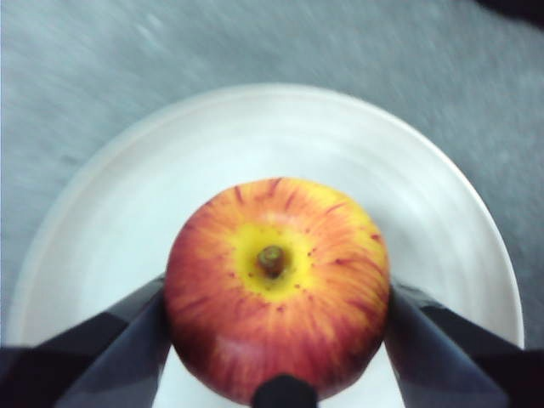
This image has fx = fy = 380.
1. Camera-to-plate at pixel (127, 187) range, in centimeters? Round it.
21
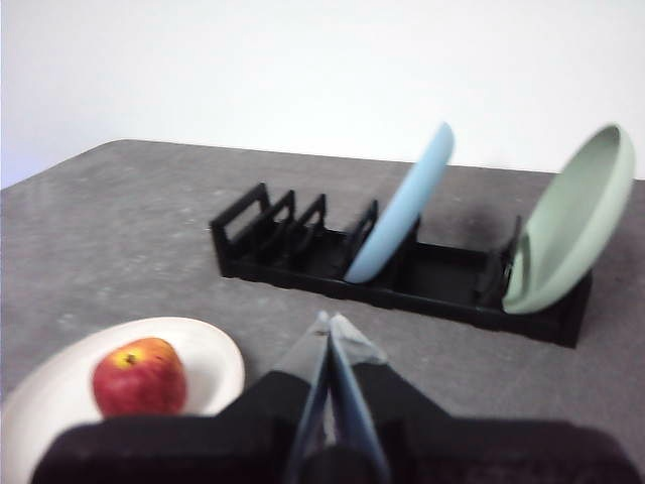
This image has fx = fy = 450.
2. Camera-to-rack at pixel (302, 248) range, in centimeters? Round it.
57
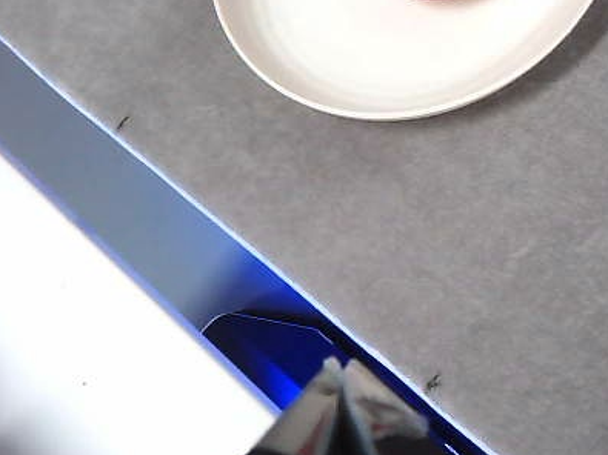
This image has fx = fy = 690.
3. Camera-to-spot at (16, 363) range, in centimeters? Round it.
37
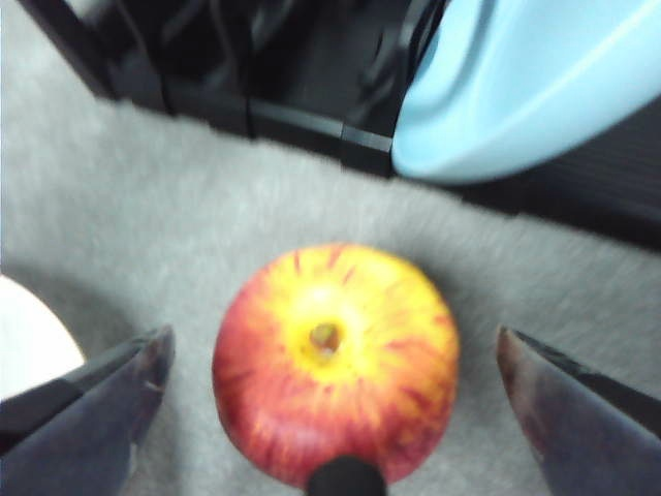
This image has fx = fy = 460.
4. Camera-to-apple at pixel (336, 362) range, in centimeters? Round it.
12
